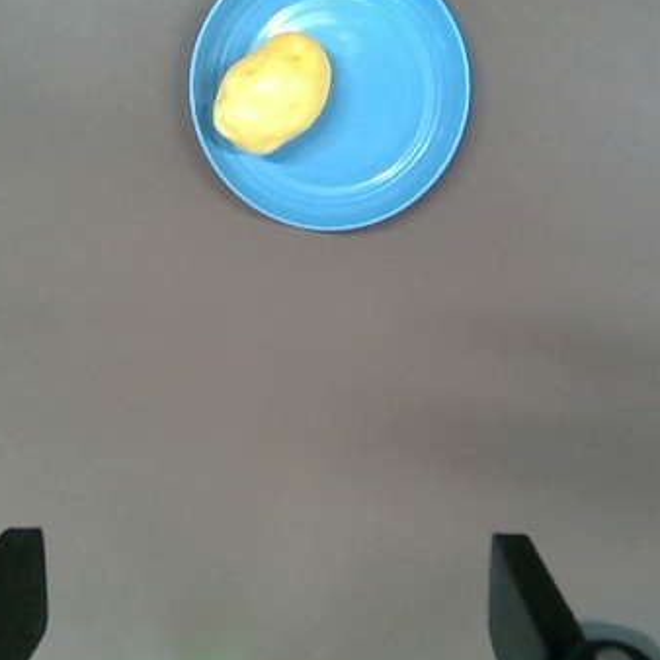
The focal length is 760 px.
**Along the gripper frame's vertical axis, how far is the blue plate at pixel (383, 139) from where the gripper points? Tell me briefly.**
Shift 0.112m up.

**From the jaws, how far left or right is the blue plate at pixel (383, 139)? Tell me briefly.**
It comes to 0.058m to the right.

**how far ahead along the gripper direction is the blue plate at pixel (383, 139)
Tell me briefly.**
The blue plate at pixel (383, 139): 0.407m.

